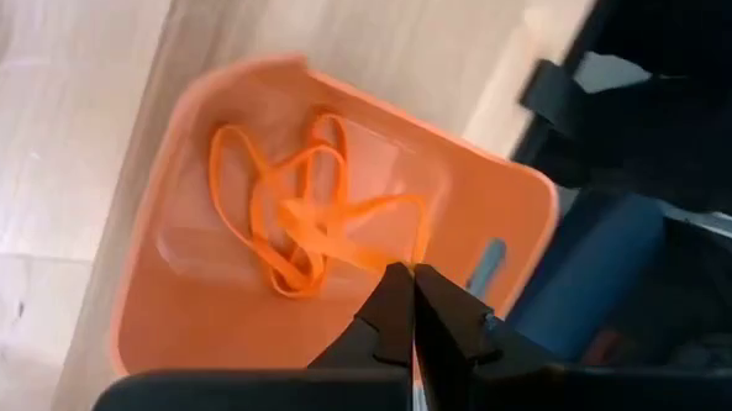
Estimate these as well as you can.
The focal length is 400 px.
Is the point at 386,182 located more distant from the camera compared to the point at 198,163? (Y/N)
Y.

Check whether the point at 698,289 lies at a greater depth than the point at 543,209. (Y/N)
Y.

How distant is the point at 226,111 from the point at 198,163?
About 22 mm.

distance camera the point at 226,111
About 143 mm.

